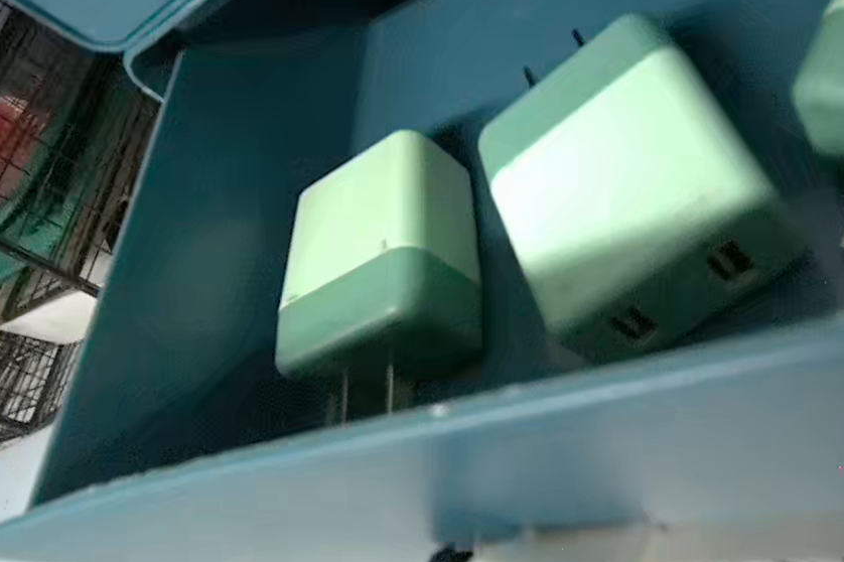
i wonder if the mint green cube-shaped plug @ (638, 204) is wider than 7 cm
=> no
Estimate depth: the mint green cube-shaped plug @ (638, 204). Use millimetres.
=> 104 mm
